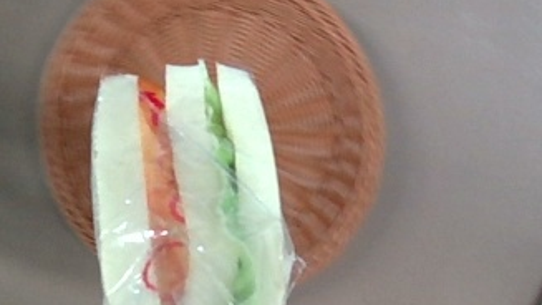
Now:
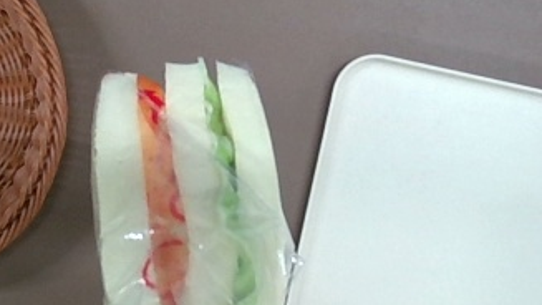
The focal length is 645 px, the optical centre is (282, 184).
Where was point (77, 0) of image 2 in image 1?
[387, 74]
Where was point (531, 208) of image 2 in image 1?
out of view
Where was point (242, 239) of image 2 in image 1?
moved
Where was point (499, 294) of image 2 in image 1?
out of view
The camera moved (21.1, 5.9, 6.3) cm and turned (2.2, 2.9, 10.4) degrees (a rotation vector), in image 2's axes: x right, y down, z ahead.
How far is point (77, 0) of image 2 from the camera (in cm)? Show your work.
In image 1: (387, 74)
Lens distortion: small
Corrected for the turn = (387, 74) rotated by (-2.2, -2.9, -10.4) degrees = (334, 86)
Parallax in x = 334 − 77 = 257 px
Pixels from centre = 334 − 282 = 52 px
Depth = (focal length × move right − pixels from centre × move ahead) ÷ parallax = (645 × 21.1 − 52 × 6.3) ÷ 257 = (13609.5 − 327.6) ÷ 257 = 13281.9 ÷ 257 = 51.7 cm
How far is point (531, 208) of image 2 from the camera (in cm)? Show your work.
In image 1: out of view, so can't triangulate
Depth ≈ 53.8 cm
